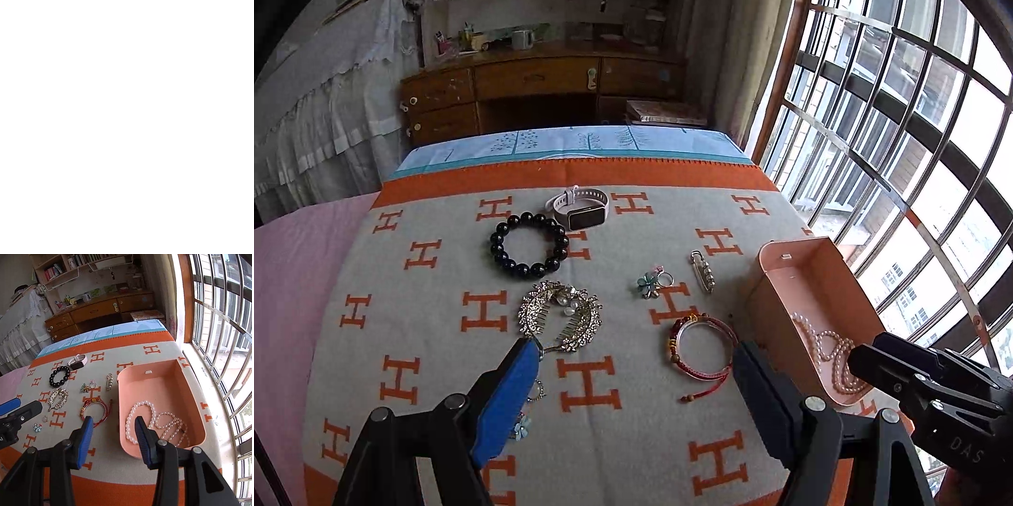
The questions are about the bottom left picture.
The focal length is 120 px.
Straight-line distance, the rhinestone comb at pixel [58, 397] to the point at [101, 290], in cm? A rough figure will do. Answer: 158 cm
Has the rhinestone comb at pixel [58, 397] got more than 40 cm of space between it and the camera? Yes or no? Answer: no
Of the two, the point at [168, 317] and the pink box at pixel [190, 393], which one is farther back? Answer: the point at [168, 317]
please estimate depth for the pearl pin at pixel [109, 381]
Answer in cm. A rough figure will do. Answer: 29 cm
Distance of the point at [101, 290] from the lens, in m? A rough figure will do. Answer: 1.28 m
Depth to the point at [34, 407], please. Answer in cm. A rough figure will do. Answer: 12 cm
